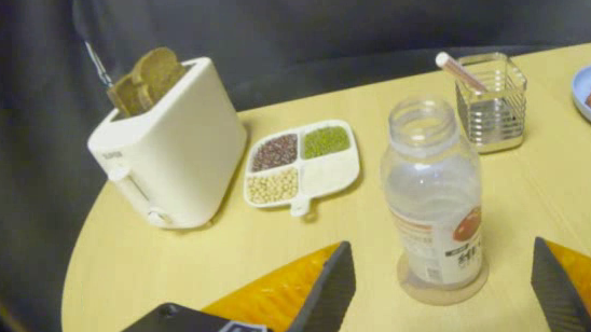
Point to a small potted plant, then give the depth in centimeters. No small potted plant in view, so I can't say.
Any idea how far the toaster at (168,154) is from point (267,202)? Roughly is fine. That's roughly 13 cm.
Point (450,331) or point (233,227): which one is nearer the camera? It looks like point (450,331) is nearer.
i need the depth for the coaster
Roughly is fine. 26 cm, roughly.
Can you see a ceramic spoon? no
